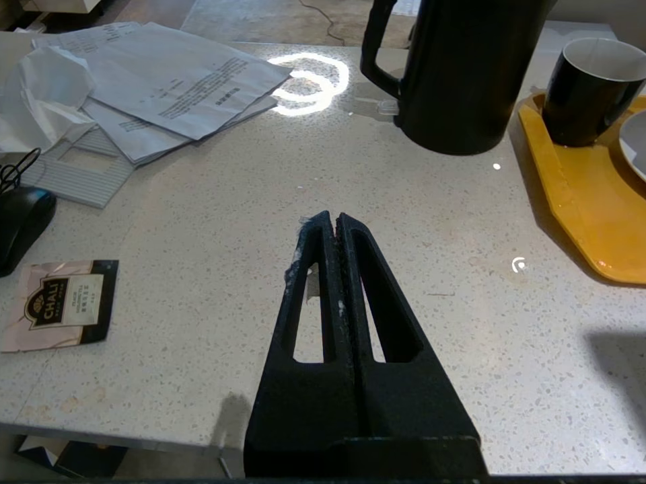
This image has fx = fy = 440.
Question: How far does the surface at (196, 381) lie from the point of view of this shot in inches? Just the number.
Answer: 13.8

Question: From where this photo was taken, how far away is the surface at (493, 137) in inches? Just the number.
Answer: 20.9

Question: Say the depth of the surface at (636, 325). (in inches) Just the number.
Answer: 15.7

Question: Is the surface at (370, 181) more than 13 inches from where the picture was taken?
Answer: yes

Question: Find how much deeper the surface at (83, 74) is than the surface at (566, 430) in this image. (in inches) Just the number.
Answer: 9.1

